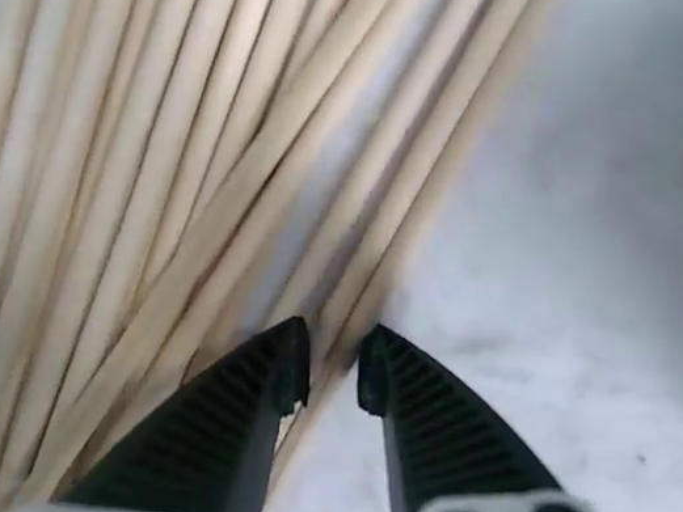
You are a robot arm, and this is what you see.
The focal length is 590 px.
What's the camera depth reading for point (417, 371)?

Roughly 10.9 cm from the viewpoint.

In this photo, does point (414, 176) lie less than 30 cm from the point the shot was taken from? Reply YES or NO.

YES

Give me the depth of point (519, 12).

11.2 cm.

Tell me if point (20, 142) is nearer to the camera than 5.5 cm. Reply YES or NO.

NO

From where this photo was taken, how far away is point (123, 406)?

13.4 cm or so.

Find the depth of point (28, 469).

The depth is 14.0 cm.

